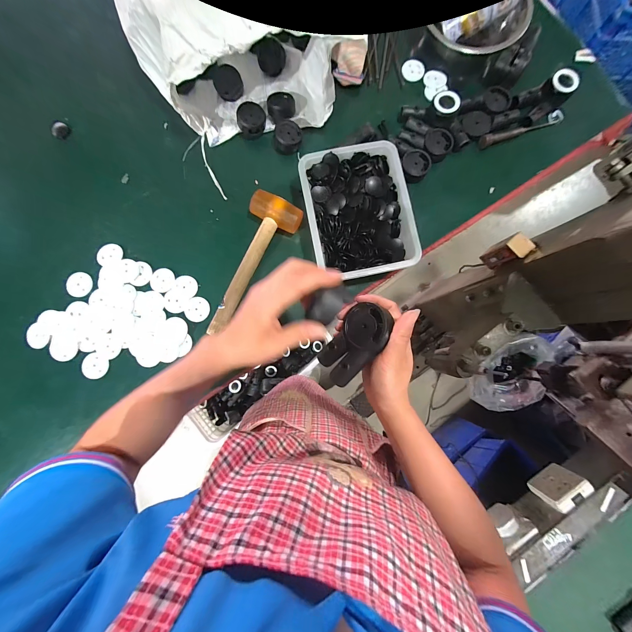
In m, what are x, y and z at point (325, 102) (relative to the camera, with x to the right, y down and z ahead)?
(0.018, -0.401, 0.502)

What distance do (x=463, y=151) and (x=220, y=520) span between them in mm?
707

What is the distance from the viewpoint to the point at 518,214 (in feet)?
4.52

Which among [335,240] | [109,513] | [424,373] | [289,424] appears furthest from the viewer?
[424,373]

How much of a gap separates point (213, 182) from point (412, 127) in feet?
1.33

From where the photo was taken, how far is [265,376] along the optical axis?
3.441ft

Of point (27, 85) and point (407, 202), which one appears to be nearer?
point (407, 202)

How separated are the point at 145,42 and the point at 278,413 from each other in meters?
0.68

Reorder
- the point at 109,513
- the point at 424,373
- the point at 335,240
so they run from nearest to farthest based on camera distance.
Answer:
the point at 109,513 < the point at 335,240 < the point at 424,373

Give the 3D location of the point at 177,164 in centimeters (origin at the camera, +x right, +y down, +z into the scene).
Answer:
(-28.0, -30.8, 54.2)

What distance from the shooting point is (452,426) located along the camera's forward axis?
1.25 metres

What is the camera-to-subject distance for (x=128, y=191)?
534 millimetres

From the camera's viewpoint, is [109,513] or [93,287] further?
[93,287]

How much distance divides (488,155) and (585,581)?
2.920 feet

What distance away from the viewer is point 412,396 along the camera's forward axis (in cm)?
131.4

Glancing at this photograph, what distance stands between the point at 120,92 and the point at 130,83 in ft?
0.10

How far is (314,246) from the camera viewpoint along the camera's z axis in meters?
0.46

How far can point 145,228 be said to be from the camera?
1.696 ft

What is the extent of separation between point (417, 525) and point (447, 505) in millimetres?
86

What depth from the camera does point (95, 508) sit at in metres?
0.21

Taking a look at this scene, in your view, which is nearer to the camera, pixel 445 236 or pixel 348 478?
pixel 348 478

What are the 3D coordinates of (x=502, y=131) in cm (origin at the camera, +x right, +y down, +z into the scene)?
(37.8, -37.3, 54.1)

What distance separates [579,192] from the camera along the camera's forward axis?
1405 mm
